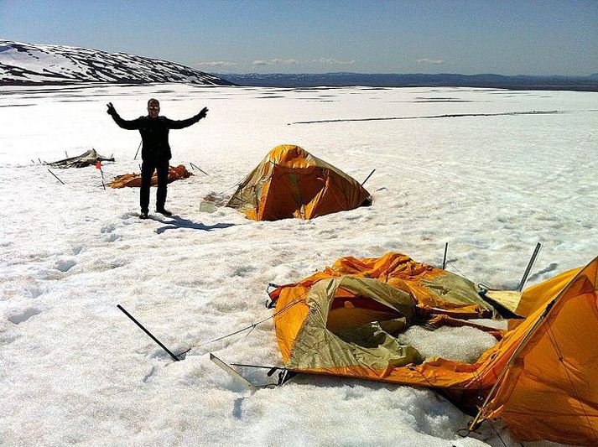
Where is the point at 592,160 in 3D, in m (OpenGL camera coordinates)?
(8.57, 1.84, -13.22)

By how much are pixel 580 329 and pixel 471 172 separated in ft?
30.8

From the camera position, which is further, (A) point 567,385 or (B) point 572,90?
(B) point 572,90

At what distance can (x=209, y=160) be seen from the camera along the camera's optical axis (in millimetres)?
13898

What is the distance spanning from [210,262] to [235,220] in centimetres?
242

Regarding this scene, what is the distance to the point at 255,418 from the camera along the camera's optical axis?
121 inches

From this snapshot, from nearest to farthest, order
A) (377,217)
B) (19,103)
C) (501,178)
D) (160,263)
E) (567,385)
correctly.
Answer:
(567,385) < (160,263) < (377,217) < (501,178) < (19,103)

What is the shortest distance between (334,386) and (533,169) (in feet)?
35.9

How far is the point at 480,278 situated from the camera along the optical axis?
5.54m

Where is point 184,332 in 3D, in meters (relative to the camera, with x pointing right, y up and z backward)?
(-1.06, -1.01, -4.18)

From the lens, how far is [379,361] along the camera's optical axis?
3.40m

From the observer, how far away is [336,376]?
3.38 m

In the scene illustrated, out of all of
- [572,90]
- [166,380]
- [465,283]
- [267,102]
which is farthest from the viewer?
[572,90]

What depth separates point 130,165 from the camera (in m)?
12.9

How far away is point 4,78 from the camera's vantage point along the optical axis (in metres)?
79.8

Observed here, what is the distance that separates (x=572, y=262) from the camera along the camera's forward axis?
5.97 metres

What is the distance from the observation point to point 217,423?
9.91 feet

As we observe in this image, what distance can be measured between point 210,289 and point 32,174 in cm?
864

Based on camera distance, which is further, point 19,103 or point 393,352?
point 19,103

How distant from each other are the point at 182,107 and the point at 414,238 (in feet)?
117

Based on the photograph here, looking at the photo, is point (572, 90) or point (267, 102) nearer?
point (267, 102)

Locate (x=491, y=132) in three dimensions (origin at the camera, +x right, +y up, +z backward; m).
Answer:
(8.91, 4.24, -21.00)

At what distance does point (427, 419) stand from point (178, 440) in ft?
5.39
